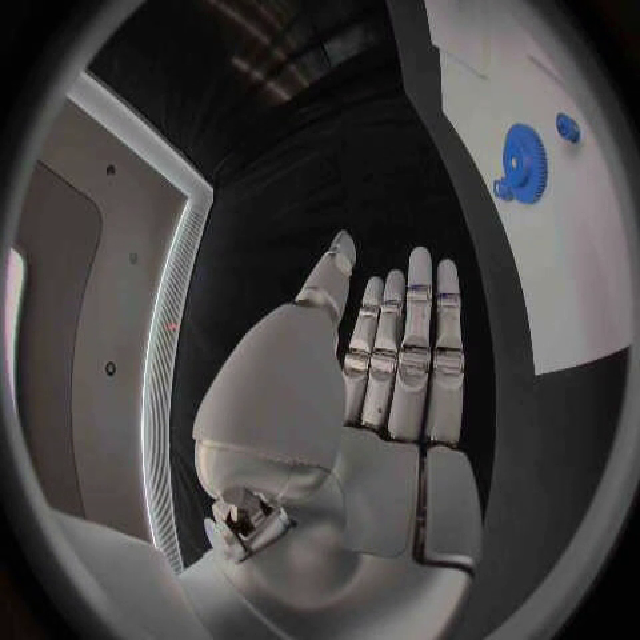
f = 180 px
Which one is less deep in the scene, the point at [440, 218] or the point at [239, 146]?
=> point at [440, 218]
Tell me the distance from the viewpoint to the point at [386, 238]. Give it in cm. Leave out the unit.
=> 65.8
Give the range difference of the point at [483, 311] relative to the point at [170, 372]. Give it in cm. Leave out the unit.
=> -67.4
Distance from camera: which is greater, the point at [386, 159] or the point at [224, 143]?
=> point at [224, 143]
